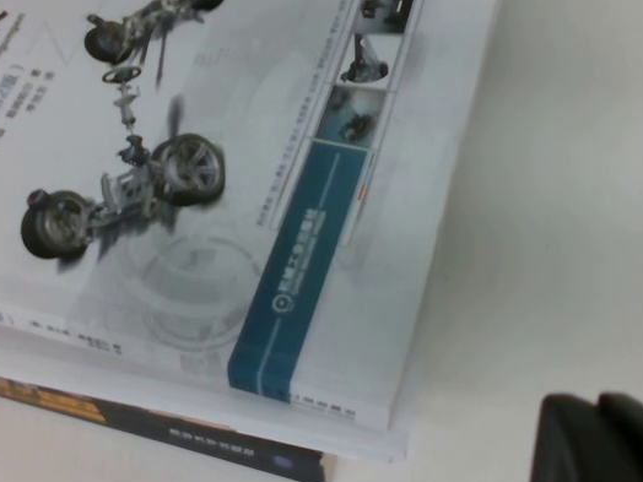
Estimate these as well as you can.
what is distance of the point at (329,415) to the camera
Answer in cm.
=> I'd estimate 23 cm.
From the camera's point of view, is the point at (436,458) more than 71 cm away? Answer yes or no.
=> No.
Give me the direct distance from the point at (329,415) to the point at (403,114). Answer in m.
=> roughly 0.11 m
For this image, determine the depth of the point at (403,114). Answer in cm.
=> 27 cm or so.
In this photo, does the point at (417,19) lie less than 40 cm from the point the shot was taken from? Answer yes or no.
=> Yes.
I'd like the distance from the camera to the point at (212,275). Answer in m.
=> Depth: 0.25 m.
